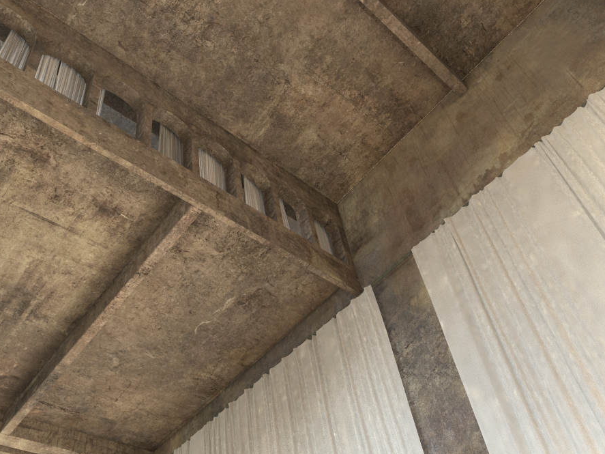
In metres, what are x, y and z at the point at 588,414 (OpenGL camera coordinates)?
(3.29, -2.14, -6.61)

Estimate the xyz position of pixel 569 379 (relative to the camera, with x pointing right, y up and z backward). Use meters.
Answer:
(3.22, -1.82, -7.00)

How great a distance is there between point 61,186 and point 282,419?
5477 mm

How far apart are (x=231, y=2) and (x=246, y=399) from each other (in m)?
7.23

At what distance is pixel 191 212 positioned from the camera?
30.6ft

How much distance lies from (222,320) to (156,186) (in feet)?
10.8

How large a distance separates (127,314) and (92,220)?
2243 mm

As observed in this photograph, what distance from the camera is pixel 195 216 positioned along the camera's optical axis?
9394mm

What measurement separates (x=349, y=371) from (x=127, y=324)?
4.45 metres

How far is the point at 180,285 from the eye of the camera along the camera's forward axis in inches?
432

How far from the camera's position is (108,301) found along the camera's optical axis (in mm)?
10373

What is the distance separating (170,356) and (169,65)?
18.2ft

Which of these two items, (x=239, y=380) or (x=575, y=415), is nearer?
(x=575, y=415)

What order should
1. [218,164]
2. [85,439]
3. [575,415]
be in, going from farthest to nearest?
1. [85,439]
2. [218,164]
3. [575,415]

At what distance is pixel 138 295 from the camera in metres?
11.0

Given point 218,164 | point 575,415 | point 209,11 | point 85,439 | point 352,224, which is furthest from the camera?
point 85,439

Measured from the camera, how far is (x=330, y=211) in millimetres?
12569

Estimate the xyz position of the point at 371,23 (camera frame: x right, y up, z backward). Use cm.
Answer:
(117, 341, -1082)

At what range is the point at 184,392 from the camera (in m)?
13.0

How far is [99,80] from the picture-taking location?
9.62 m

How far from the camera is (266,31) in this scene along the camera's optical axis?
10653 mm

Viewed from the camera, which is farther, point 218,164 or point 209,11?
point 218,164

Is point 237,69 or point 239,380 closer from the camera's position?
point 237,69
